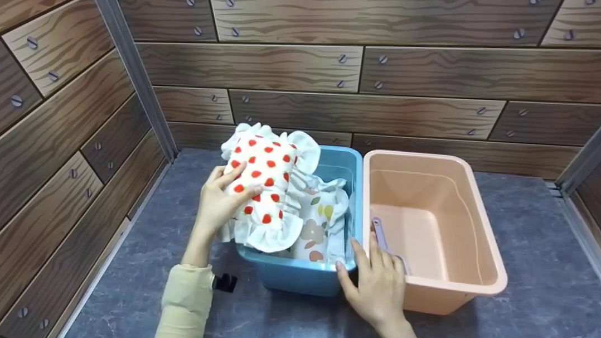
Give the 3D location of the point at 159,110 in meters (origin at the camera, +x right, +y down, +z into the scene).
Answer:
(-0.432, -0.179, 0.905)

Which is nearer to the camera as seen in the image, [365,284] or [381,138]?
[365,284]

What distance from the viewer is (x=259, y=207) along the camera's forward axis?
51.5cm

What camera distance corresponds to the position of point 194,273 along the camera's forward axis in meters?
0.44

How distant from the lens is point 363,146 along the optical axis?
906 mm

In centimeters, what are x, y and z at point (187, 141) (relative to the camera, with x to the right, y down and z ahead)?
(-37.9, -9.1, 99.6)

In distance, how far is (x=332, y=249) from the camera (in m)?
0.69

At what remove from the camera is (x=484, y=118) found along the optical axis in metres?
0.80

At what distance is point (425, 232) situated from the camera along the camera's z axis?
76.2cm

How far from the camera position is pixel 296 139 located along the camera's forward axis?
62.5 cm

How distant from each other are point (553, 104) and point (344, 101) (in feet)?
1.60

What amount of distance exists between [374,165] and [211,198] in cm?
41.4

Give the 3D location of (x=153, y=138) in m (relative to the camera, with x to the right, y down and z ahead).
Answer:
(-0.468, -0.097, 0.938)

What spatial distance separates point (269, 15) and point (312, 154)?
1.101 ft

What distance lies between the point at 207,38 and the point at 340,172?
47.0 cm

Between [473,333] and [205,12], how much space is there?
2.904ft

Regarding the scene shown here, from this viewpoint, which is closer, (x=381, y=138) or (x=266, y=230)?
(x=266, y=230)

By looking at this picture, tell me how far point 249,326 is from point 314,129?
53.9 centimetres

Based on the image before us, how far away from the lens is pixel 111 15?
0.70m

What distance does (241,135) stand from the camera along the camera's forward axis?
23.11 inches
